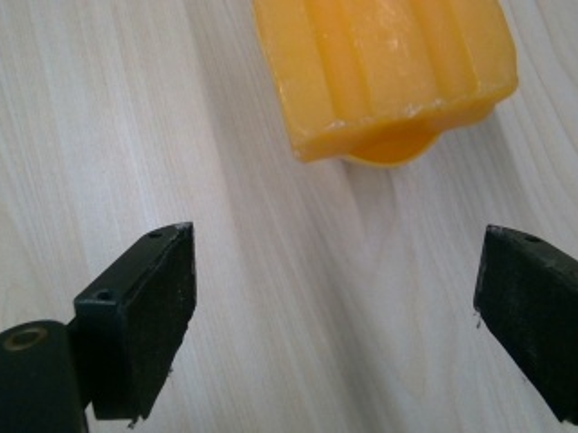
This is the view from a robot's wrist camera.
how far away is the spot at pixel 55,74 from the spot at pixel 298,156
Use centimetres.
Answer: about 16.3 cm
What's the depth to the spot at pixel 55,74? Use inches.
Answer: about 8.2 in
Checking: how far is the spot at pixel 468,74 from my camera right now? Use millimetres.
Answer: about 112 mm
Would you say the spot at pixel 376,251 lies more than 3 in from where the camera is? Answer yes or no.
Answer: yes
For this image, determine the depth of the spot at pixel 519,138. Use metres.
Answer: about 0.197 m
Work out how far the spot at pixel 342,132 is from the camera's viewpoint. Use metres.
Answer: about 0.112 m
